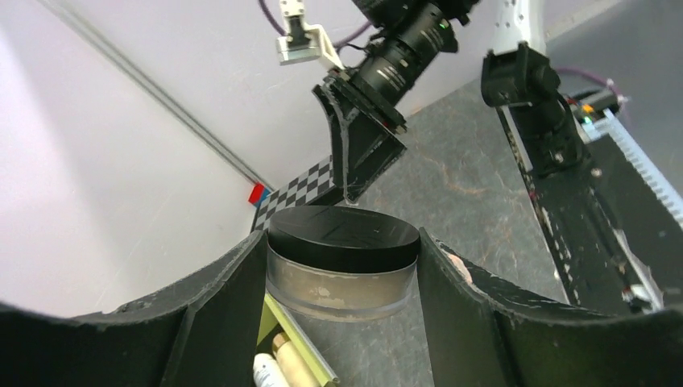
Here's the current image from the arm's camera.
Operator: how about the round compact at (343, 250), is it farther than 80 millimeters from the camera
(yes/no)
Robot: Yes.
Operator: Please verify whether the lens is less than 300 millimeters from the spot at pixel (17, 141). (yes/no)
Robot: No.
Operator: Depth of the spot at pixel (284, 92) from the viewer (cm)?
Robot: 88.8 centimeters.
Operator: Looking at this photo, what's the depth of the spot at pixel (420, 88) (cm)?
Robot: 83.3 centimeters.
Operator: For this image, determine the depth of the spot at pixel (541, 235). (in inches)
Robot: 17.3 inches.
